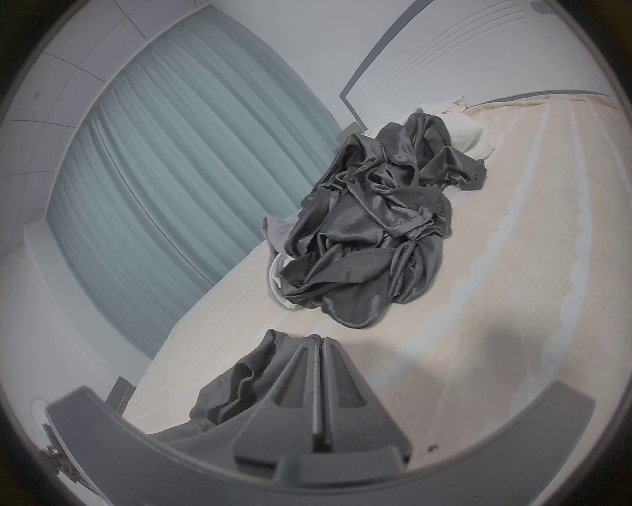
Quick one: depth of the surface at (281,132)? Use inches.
45
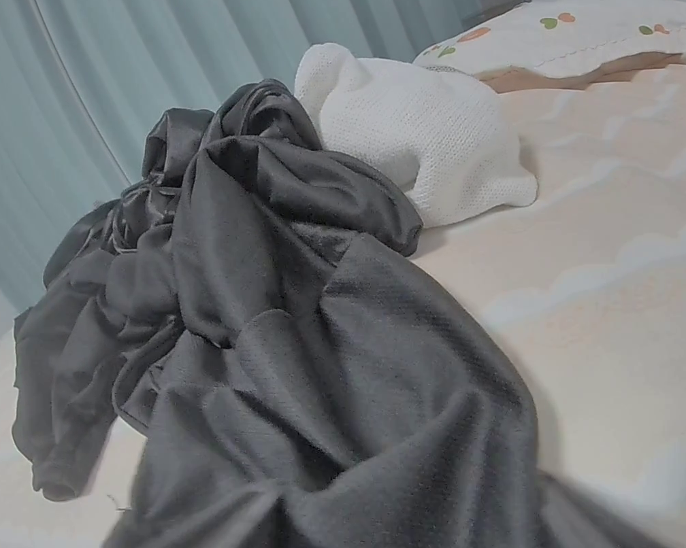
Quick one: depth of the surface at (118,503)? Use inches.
5
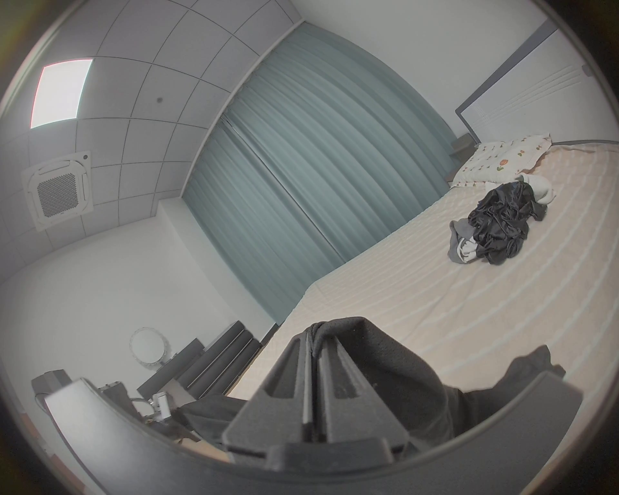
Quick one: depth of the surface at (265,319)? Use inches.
101
